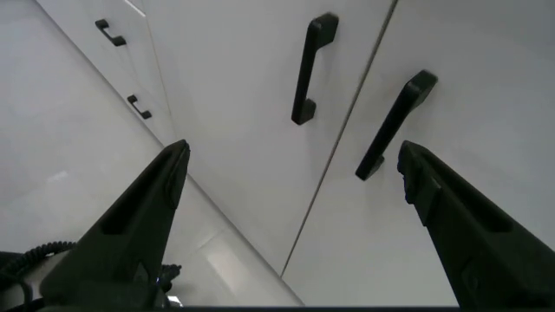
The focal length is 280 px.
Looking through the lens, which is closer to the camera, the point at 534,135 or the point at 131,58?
the point at 534,135

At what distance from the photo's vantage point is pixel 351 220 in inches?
12.24

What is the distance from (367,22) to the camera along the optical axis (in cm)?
18.8

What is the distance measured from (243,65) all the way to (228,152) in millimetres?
204

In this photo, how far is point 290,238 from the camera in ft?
1.569

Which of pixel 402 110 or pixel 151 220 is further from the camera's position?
pixel 402 110

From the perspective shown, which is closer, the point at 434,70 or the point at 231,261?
the point at 434,70

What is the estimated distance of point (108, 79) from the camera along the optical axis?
99.8 centimetres

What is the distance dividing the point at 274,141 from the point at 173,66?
269 millimetres

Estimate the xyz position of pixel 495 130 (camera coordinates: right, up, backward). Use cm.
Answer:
(12.4, 1.6, -15.7)

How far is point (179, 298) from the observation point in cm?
70.9

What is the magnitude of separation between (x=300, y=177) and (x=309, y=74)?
158 millimetres

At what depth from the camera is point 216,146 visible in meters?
0.538

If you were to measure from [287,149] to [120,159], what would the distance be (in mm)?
773

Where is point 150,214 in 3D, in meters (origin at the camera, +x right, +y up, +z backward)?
(-0.038, -0.017, -0.087)

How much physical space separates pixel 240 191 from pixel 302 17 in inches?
15.03

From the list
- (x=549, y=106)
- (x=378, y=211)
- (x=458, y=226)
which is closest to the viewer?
(x=458, y=226)

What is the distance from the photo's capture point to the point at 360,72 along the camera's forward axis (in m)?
0.210

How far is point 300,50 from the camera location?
245 millimetres

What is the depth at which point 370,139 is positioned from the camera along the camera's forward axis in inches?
9.16

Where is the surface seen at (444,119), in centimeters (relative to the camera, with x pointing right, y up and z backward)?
(10.7, 2.4, -17.6)

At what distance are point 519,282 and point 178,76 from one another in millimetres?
530

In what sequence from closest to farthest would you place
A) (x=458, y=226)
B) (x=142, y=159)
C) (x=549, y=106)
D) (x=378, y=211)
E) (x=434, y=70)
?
(x=458, y=226) → (x=549, y=106) → (x=434, y=70) → (x=378, y=211) → (x=142, y=159)
